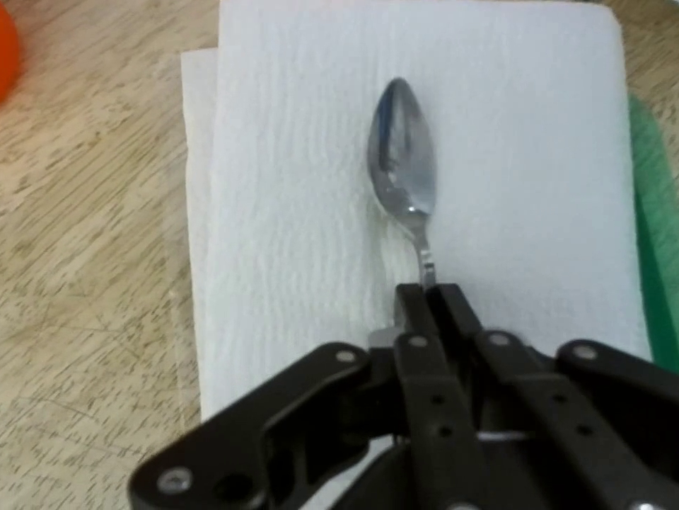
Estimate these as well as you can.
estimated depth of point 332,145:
18.2 cm
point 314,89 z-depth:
18.7 cm
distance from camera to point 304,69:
18.9 cm
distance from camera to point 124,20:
20.6 cm
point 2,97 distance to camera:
19.9 cm
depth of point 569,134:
18.3 cm
